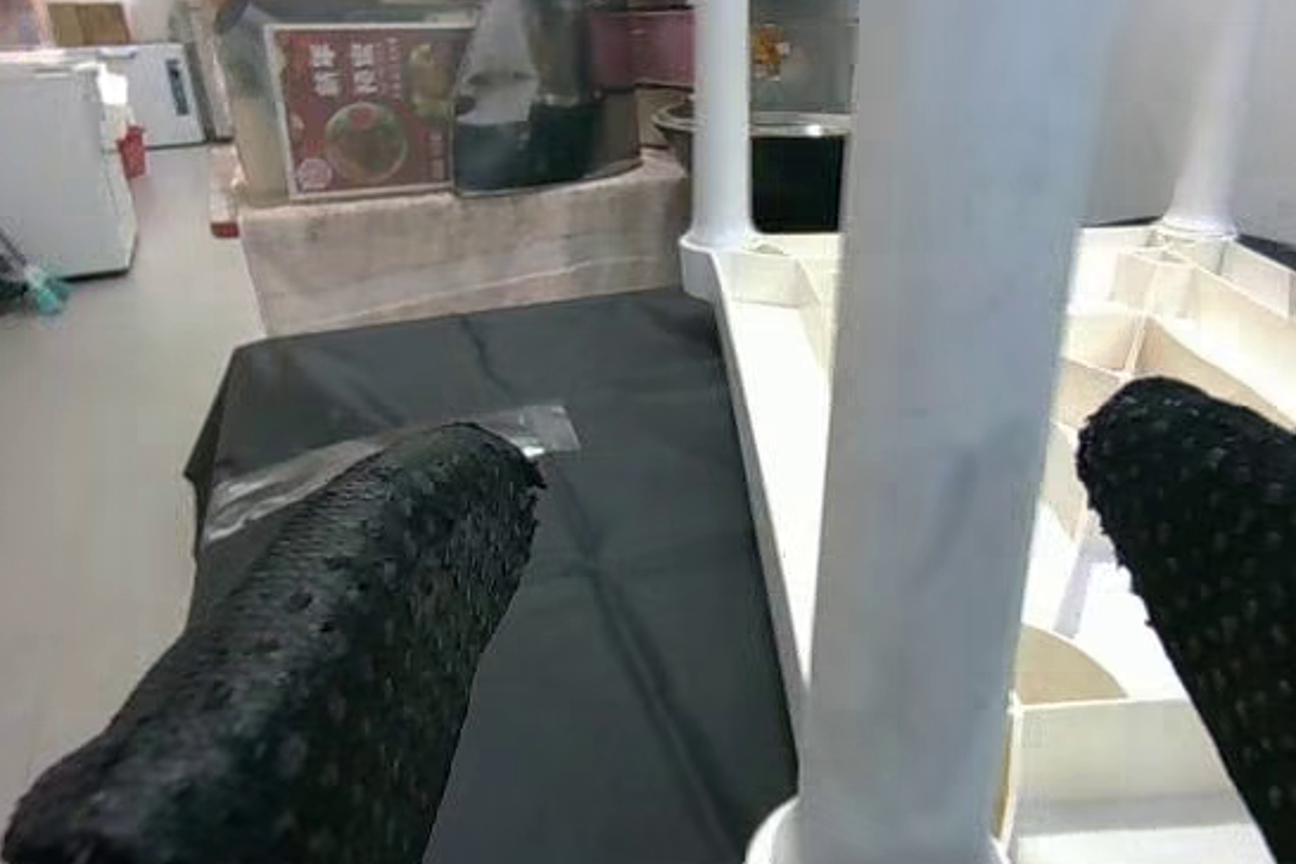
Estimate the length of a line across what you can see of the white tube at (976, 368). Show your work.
True span ~ 2.9 cm
Endpoints: (835, 352), (1052, 377)
Apparent span = sqrt((1052 - 835)**2 + (377 - 352)**2) = 218 px
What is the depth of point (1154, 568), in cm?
9.1
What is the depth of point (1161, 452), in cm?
9.1
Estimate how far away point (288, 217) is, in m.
1.09
